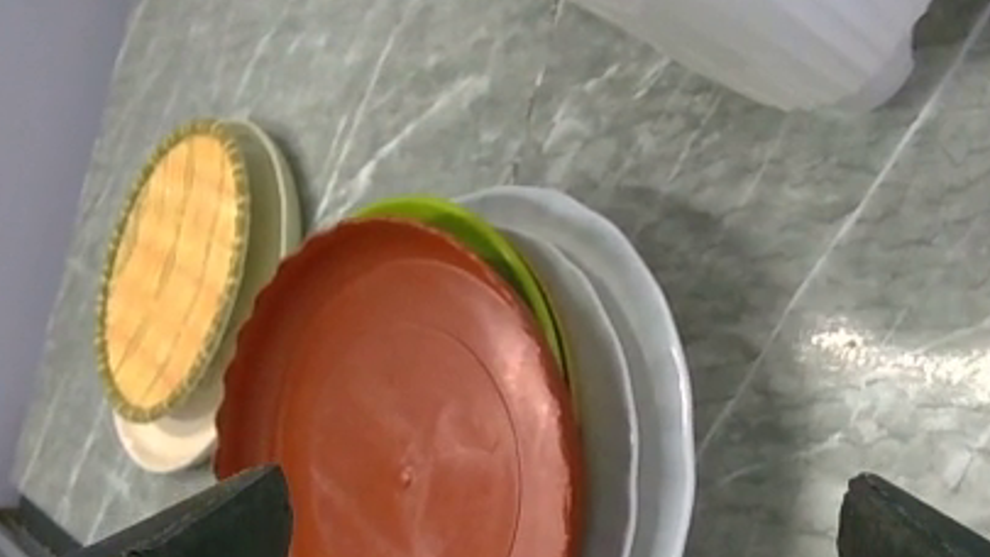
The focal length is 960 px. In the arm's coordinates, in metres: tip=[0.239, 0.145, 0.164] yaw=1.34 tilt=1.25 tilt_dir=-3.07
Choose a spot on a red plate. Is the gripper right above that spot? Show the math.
Red plate: at (394, 377)
Going straight down, the gripper lands at: (960, 552)
Gap right in the image: about -0.164 m
Gap up in the image: about 0.065 m
Image right, in the arm's axes = (cos(yaw), sin(yaw)) = (cos(1.34), sin(1.34)) = (0.229, 0.973)
Image up, in the arm's axes = (-sin(yaw), cos(yaw)) = (-0.973, 0.229)
Move = gap right * image right + gap up * image up = -0.164 * (0.229, 0.973) + 0.065 * (-0.973, 0.229) = (-0.101, -0.145) m
Goal = tip + move = (0.239, 0.145) + (-0.101, -0.145) = (0.138, 0.000) m
Length of the move = sqrt((-0.101)^2 + (-0.145)^2) = 0.177 m
Lined up (within 0.02 m)? 0.177 >= 0.02, so no
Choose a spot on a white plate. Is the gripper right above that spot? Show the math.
White plate: at (553, 218)
Going straight down, the gripper lands at: (960, 552)
Gap right in the image: about -0.109 m
Gap up in the image: about 0.115 m
Image right, in the arm's axes = (cos(yaw), sin(yaw)) = (cos(1.34), sin(1.34)) = (0.229, 0.973)
Image up, in the arm's axes = (-sin(yaw), cos(yaw)) = (-0.973, 0.229)
Move = gap right * image right + gap up * image up = -0.109 * (0.229, 0.973) + 0.115 * (-0.973, 0.229) = (-0.137, -0.080) m
Goal = tip + move = (0.239, 0.145) + (-0.137, -0.080) = (0.102, 0.065) m
Length of the move = sqrt((-0.137)^2 + (-0.080)^2) = 0.159 m
Lined up (within 0.02 m)? 0.159 >= 0.02, so no
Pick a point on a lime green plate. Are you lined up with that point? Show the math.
Lime green plate: at (477, 233)
Going straight down, the gripper lands at: (960, 552)
Gap right in the image: about -0.118 m
Gap up in the image: about 0.105 m
Image right, in the arm's axes = (cos(yaw), sin(yaw)) = (cos(1.34), sin(1.34)) = (0.229, 0.973)
Image up, in the arm's axes = (-sin(yaw), cos(yaw)) = (-0.973, 0.229)
Move = gap right * image right + gap up * image up = -0.118 * (0.229, 0.973) + 0.105 * (-0.973, 0.229) = (-0.129, -0.091) m
Goal = tip + move = (0.239, 0.145) + (-0.129, -0.091) = (0.110, 0.054) m
Length of the move = sqrt((-0.129)^2 + (-0.091)^2) = 0.158 m
Lined up (within 0.02 m)? 0.158 >= 0.02, so no
